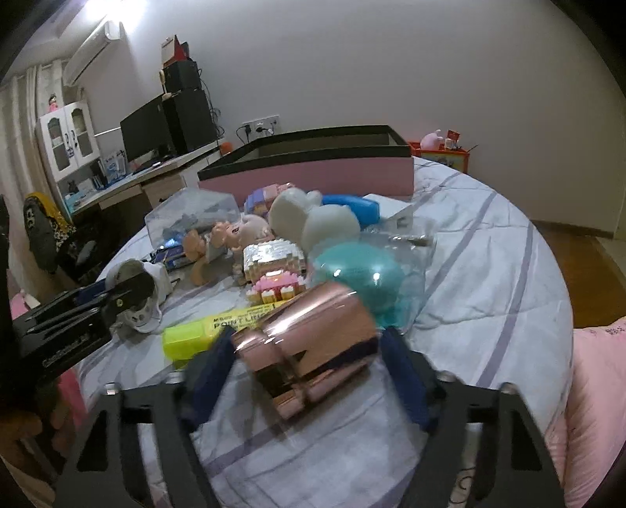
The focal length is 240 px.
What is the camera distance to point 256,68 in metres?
1.017

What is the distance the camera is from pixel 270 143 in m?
0.456

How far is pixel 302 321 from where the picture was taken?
92 mm

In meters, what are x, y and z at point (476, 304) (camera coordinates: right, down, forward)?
(0.101, 0.022, 0.119)

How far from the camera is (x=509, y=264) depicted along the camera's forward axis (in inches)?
5.36

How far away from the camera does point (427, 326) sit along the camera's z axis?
0.118 meters

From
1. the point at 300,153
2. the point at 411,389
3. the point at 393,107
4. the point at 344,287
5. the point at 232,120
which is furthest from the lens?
the point at 232,120

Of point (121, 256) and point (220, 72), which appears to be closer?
point (121, 256)

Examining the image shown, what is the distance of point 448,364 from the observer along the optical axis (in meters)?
0.096

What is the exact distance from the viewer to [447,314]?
0.120 meters

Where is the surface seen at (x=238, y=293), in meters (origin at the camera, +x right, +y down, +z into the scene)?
(-0.050, 0.018, 0.167)

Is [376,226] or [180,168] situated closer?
[376,226]

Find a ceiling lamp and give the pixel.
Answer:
(110, 4)

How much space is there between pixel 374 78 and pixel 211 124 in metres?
0.980

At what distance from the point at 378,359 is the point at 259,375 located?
0.190ft

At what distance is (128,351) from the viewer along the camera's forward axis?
0.132 metres

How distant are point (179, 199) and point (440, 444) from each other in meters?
0.226

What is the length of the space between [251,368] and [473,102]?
5.350ft
